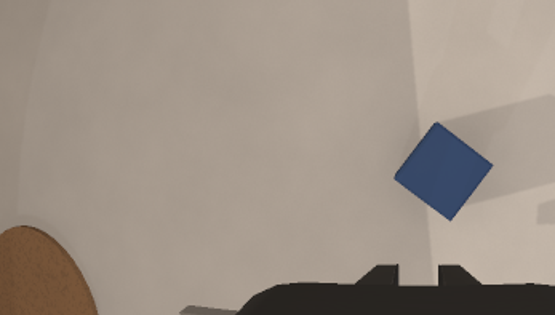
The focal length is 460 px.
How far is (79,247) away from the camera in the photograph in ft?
0.764

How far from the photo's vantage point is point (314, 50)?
19.2cm

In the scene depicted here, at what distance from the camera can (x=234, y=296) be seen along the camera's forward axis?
20.8 cm

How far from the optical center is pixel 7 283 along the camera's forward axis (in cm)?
24.9

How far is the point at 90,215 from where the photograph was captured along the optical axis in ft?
0.752

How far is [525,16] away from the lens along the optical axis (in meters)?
0.166

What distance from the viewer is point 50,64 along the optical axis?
0.234m

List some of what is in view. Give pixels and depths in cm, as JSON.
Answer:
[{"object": "coaster", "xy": [43, 306], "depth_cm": 24.0}, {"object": "cube", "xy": [443, 171], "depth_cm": 15.4}]

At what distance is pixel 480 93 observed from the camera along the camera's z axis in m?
0.173
